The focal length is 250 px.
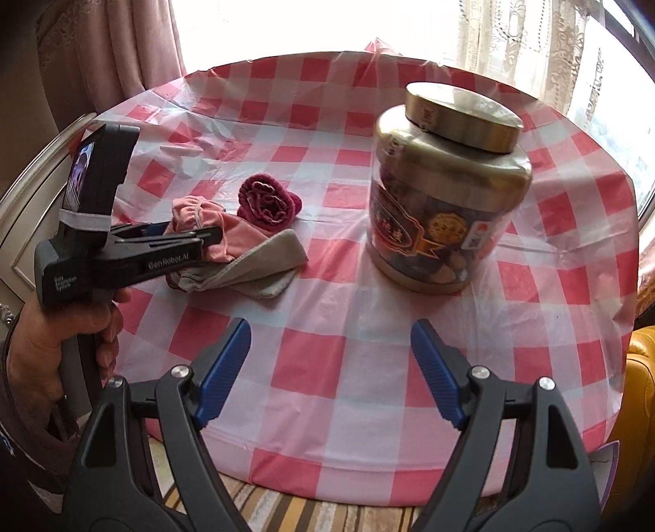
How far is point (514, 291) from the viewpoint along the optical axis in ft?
0.751

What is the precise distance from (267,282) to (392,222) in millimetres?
132

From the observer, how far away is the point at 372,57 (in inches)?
14.70

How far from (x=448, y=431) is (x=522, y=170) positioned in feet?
0.689

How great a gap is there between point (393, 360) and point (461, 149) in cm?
17.1

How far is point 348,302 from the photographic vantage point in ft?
0.762

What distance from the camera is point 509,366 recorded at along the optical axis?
0.178 m

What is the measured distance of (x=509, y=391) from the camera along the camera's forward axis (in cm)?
6.2

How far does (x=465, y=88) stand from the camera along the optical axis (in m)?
0.365

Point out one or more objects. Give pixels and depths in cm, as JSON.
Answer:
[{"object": "checked desk", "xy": [328, 368], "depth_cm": 19.3}]

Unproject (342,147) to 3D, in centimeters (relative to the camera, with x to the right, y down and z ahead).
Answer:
(2.1, -19.5, 42.7)

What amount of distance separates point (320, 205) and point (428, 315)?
0.190 m

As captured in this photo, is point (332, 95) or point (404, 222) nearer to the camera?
point (404, 222)

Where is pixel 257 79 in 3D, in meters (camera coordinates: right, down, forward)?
(-0.157, -0.373, 0.424)

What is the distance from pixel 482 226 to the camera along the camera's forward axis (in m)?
0.157

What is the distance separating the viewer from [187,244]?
0.514ft

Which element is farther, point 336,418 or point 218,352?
point 336,418
